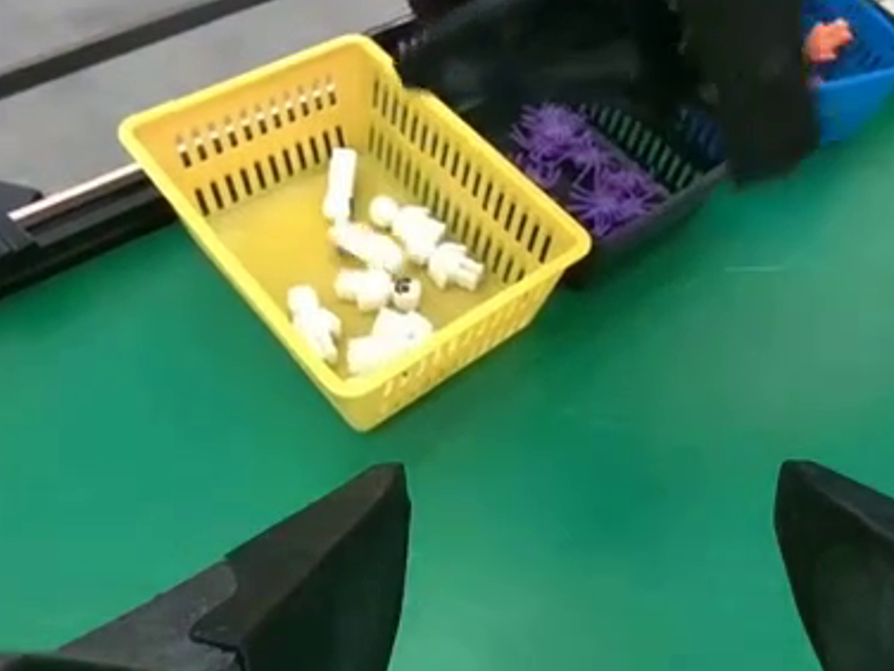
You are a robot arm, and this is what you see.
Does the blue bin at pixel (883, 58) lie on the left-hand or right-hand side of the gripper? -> right
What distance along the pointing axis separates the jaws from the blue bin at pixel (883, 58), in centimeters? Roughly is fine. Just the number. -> 33
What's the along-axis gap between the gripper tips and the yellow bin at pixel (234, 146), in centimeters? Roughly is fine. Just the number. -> 23
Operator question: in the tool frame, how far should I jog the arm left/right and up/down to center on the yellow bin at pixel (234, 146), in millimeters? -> 129 to the left, 33 up
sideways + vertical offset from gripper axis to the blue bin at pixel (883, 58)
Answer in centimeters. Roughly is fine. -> 18 to the right, 7 up
